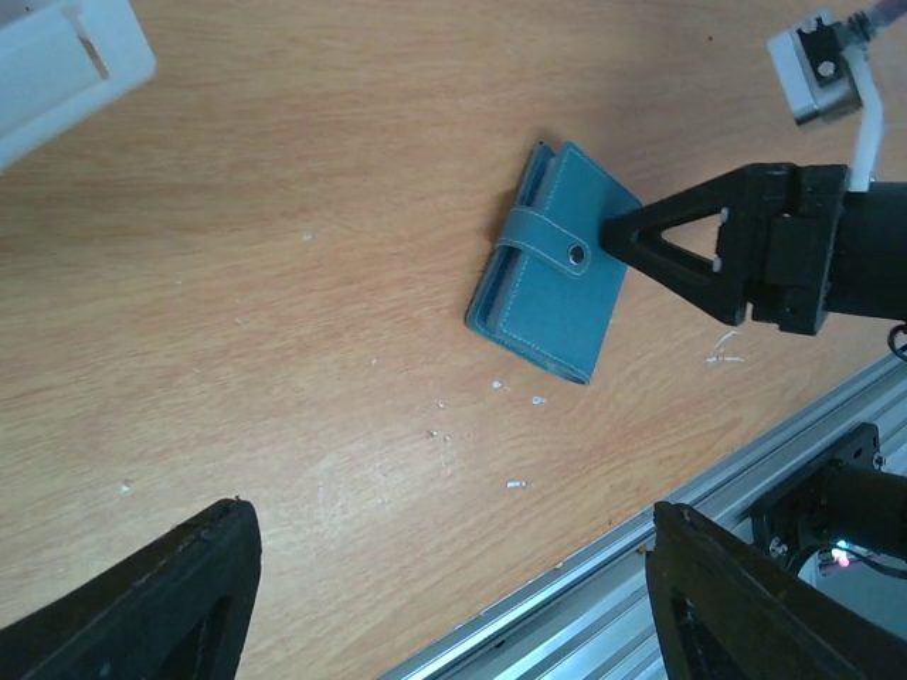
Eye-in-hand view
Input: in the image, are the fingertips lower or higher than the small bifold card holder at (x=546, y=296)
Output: Lower
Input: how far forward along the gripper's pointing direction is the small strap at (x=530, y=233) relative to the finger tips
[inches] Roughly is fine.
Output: Approx. 7 inches
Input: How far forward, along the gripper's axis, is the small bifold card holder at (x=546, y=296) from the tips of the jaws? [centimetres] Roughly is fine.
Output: Approx. 18 centimetres
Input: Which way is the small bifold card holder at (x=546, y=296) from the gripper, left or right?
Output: Right
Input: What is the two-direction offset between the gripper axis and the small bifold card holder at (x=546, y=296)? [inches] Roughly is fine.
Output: 2 inches right, 1 inch down
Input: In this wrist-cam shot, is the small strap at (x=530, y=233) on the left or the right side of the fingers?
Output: Right
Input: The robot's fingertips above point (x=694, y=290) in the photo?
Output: No
